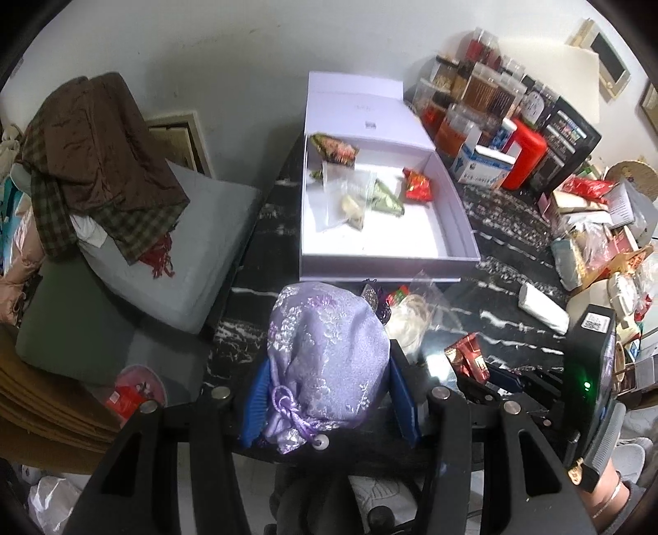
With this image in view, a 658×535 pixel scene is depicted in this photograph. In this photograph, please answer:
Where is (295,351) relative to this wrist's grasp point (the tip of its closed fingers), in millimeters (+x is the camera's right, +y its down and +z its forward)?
(-12, -7, -36)

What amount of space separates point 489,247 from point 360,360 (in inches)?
14.94

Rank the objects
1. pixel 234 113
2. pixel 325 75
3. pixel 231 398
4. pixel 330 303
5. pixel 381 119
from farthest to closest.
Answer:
pixel 234 113
pixel 325 75
pixel 381 119
pixel 330 303
pixel 231 398

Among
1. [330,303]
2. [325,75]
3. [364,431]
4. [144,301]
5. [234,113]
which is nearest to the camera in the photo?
[330,303]

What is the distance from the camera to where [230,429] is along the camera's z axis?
63 mm

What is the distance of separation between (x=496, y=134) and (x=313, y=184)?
1.306 feet

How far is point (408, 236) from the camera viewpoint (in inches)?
13.58

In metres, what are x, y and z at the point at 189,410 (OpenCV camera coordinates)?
(-0.048, 0.046, 0.069)

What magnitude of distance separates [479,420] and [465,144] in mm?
480

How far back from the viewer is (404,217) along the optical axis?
360 millimetres

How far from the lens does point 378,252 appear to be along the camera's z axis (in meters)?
0.327

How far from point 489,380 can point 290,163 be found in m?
0.425

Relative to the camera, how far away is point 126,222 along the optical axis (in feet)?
1.828

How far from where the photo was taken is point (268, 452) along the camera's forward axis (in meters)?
0.216

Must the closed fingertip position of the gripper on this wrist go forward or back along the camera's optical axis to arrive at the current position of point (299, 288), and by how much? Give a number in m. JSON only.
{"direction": "back", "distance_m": 0.021}

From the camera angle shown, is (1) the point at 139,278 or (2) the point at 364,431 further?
(1) the point at 139,278

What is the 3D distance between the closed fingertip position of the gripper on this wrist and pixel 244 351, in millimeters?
166

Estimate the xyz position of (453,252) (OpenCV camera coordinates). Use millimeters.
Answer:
(181, -37, 330)

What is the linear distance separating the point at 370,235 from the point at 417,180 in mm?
127

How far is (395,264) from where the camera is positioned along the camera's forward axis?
0.280 meters

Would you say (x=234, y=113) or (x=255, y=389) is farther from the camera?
(x=234, y=113)

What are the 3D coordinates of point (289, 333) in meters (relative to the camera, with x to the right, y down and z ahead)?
(-0.015, 0.022, 0.098)

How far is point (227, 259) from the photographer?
2.116 feet

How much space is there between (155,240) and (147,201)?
0.138 m

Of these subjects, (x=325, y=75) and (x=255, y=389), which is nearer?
(x=255, y=389)

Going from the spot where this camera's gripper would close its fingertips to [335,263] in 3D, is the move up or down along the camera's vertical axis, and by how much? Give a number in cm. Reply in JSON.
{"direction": "up", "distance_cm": 5.1}

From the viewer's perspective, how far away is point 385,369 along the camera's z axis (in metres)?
0.100
